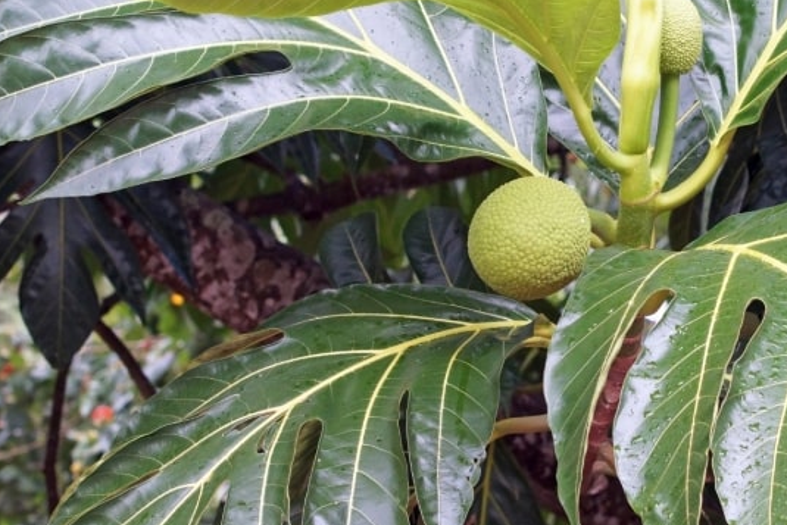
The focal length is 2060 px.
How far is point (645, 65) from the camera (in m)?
1.448
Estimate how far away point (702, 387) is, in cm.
126.3
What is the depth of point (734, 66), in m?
1.561
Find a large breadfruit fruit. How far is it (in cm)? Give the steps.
Pixel: (530, 238)
Opposite edges: (489, 286), (571, 188)
Apparent size = √((571 − 489)² + (286 − 188)²) = 128 px
Actual size ≈ 8.8 cm
Depth = focal length × actual size ÷ apparent size = 2060 × 8.8 ÷ 128 = 141.6 cm
